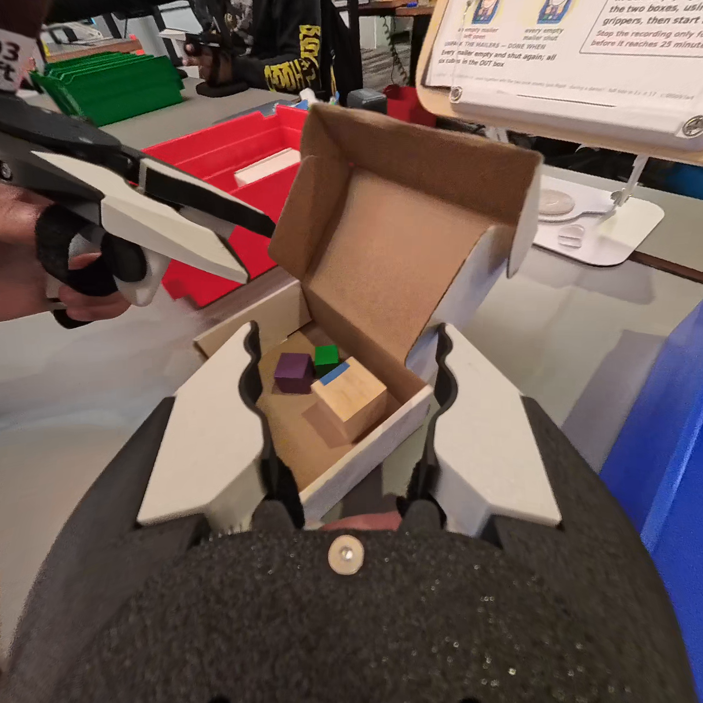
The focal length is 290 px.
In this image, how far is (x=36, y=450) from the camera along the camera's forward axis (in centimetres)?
24.4

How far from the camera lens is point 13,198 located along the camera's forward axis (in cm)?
15.3

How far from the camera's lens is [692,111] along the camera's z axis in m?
0.208

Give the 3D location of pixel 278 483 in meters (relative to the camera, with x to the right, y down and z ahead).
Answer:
(-0.051, 0.091, 0.204)

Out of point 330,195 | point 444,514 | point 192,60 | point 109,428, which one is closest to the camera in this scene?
point 444,514

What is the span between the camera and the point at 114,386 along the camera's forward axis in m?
0.278

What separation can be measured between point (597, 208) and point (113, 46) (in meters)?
2.109

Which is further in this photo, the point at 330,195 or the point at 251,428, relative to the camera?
the point at 330,195

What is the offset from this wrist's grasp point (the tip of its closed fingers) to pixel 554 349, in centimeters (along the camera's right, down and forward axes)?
(17.8, 1.3, 10.6)

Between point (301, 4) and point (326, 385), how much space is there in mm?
1180

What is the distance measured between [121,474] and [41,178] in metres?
0.138

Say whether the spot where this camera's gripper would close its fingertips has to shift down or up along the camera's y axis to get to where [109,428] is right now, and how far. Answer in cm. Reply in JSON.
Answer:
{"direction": "down", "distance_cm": 8.1}

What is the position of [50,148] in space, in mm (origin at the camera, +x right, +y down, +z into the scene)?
(-149, -101, 147)

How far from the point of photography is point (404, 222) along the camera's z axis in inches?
7.46

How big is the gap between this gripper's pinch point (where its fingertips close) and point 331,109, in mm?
131

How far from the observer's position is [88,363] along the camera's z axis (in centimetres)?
29.9

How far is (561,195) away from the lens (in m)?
0.391

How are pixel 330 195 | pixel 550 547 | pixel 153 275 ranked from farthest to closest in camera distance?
pixel 330 195 → pixel 153 275 → pixel 550 547

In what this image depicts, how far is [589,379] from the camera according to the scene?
0.780ft

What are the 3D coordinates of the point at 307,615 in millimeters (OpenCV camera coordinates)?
(-6, 38, 43)

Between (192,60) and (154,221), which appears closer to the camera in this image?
(154,221)

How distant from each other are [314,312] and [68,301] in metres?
0.171

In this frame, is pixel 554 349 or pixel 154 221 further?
pixel 554 349

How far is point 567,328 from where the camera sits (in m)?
0.271

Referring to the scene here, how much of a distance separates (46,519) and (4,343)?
0.793 feet

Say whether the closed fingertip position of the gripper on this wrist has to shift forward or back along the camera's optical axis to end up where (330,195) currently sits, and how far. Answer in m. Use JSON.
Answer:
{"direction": "forward", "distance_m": 0.069}

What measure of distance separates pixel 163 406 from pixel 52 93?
1.376 m
